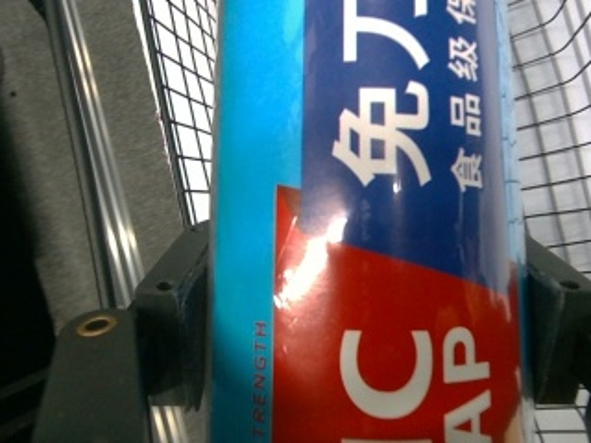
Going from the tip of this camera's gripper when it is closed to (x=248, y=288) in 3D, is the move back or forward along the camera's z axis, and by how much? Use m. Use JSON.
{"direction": "back", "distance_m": 0.047}

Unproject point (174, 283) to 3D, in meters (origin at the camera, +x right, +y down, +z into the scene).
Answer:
(-0.022, 0.011, 0.075)

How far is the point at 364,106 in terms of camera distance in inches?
2.50

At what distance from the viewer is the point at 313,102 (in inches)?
2.55

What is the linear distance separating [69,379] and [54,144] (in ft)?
4.534

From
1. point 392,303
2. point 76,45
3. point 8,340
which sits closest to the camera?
point 392,303

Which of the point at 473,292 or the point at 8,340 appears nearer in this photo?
the point at 473,292

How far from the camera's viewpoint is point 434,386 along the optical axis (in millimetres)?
61

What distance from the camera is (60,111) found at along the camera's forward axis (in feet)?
3.995

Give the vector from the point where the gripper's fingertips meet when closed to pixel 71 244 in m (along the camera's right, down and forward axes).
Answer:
(-0.680, 0.061, 1.094)

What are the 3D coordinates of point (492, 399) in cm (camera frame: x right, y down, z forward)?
(3.2, 2.9, 6.4)

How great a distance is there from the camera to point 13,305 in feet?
3.341

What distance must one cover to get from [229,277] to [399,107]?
0.129ft

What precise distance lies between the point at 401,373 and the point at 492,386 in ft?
0.054

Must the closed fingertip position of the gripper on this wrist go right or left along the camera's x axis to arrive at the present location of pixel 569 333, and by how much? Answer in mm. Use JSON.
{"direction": "right", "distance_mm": 37}

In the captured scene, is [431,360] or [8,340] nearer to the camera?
[431,360]

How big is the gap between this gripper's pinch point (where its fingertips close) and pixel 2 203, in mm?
1320

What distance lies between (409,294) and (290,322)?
1.9 centimetres

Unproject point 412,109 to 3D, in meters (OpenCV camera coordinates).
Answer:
(0.019, -0.018, 0.064)

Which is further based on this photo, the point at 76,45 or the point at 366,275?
the point at 76,45

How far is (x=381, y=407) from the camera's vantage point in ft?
0.197

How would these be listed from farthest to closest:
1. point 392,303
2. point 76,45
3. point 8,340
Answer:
1. point 76,45
2. point 8,340
3. point 392,303

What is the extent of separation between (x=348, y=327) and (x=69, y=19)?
142.1 centimetres

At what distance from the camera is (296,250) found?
64 mm

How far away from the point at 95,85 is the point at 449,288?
1.303m

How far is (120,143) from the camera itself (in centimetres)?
113.1

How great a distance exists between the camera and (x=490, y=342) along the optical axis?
6.4cm
